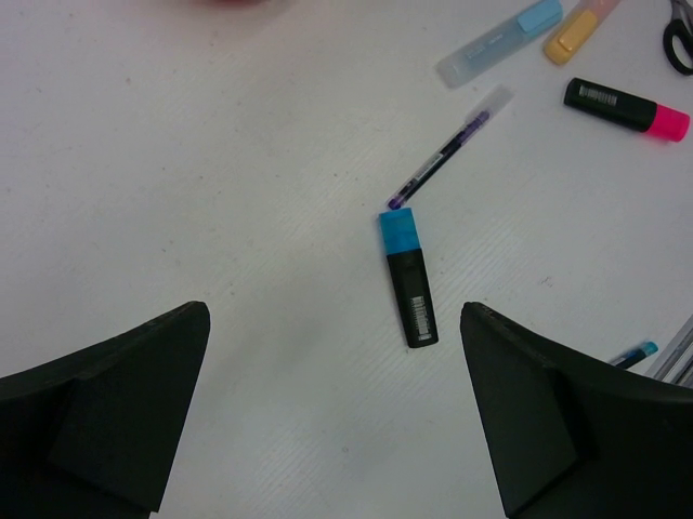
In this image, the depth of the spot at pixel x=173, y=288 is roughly 30.7 centimeters.
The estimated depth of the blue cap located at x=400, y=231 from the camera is 31.5 centimeters.
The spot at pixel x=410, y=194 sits 33.0 centimeters from the camera.
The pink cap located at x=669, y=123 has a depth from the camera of 34.9 centimeters.
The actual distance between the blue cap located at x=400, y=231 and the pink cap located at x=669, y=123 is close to 25.0 centimeters.
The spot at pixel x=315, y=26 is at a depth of 33.2 centimeters.
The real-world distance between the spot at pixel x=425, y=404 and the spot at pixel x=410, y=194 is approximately 16.3 centimeters.
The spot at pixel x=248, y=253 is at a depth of 31.5 centimeters.
